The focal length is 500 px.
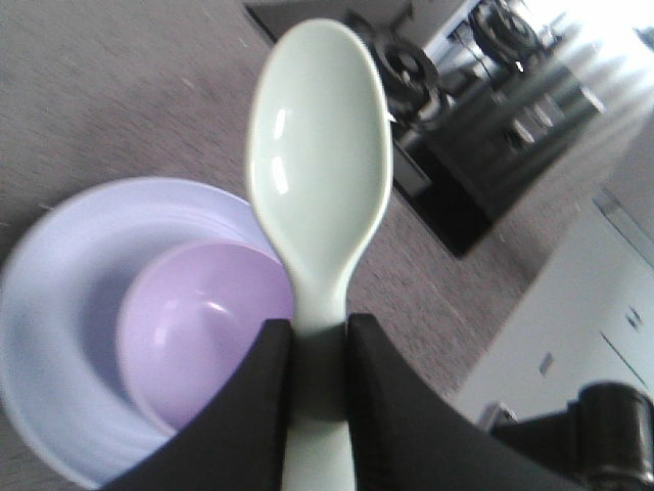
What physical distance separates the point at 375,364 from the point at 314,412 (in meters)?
0.025

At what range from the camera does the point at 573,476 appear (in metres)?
0.322

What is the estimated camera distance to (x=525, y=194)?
63.6cm

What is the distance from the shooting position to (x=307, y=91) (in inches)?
5.37

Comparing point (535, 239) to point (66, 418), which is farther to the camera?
point (535, 239)

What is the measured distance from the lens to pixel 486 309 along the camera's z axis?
20.16 inches

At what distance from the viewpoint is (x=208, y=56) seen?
1.592 feet

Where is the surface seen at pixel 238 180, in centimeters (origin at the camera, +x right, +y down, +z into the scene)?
(-6.6, -3.7, 43.0)

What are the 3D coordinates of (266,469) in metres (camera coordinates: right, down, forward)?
(-0.006, 0.030, 0.063)

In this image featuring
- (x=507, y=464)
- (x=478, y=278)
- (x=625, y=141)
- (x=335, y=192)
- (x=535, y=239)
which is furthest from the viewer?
(x=625, y=141)

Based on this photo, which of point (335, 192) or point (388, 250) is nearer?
point (335, 192)

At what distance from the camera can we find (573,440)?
1.107 feet

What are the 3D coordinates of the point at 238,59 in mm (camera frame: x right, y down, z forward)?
(-77, -165, 505)

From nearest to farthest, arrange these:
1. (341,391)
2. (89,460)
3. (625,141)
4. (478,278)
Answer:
(341,391)
(89,460)
(478,278)
(625,141)

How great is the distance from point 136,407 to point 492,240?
0.418 m

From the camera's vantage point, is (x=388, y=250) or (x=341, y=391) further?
(x=388, y=250)

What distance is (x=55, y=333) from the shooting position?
0.934 feet

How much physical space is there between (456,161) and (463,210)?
6.9 cm

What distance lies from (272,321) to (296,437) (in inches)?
0.98

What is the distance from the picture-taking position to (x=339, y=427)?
109 mm

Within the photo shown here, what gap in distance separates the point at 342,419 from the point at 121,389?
0.228 metres

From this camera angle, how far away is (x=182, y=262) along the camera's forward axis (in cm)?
33.4

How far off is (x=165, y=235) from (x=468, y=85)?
489 millimetres
